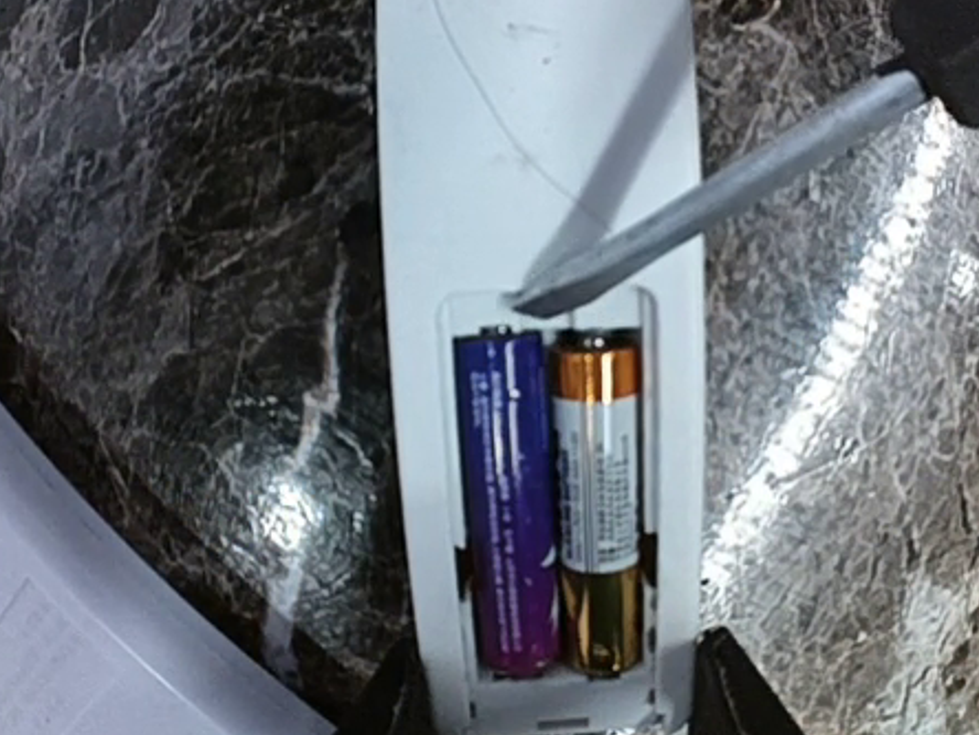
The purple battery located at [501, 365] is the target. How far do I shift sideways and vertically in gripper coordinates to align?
Left: 0.008 m; up: 0.044 m.
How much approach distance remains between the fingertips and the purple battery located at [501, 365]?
0.009 m.
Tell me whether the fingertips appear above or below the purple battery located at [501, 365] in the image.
Below.
